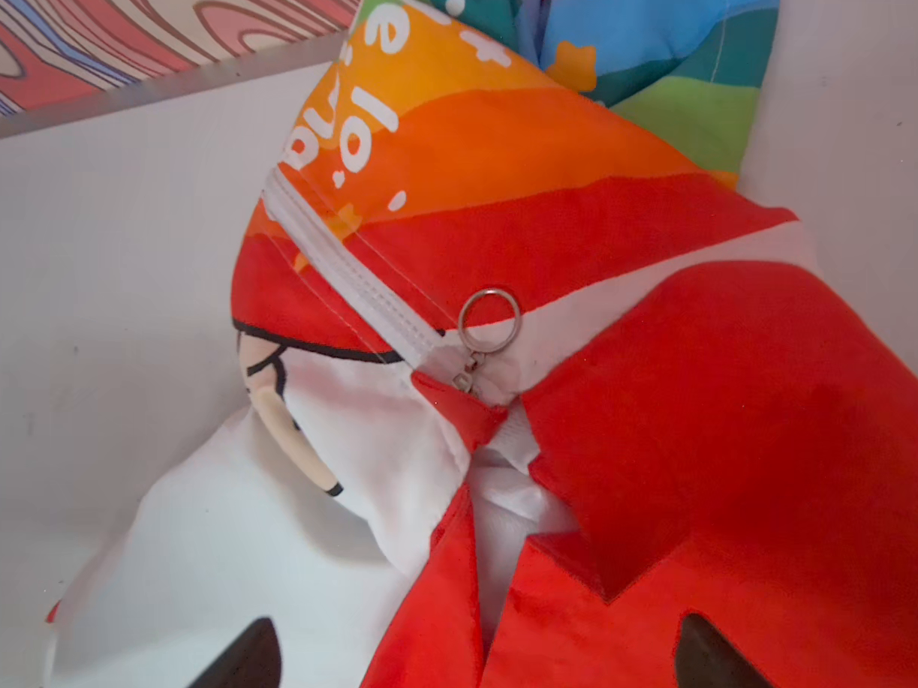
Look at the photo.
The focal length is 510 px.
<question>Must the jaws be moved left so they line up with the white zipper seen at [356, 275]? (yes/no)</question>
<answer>Yes</answer>
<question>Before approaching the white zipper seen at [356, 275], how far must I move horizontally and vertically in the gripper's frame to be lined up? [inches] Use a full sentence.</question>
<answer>The alignment correction needed for the white zipper seen at [356, 275] in the gripper's frame is 2.1 in left and 1.1 in up.</answer>
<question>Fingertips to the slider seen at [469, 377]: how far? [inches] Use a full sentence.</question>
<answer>The gap from the gripper tips to the slider seen at [469, 377] is around 3.5 in.</answer>
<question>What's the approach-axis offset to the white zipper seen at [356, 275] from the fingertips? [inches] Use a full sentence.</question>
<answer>The approach depth from the fingertips to the white zipper seen at [356, 275] is about 4.9 in.</answer>
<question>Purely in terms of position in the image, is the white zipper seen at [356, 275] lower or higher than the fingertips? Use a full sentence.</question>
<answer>In the image, the white zipper seen at [356, 275] appears higher than the fingertips.</answer>
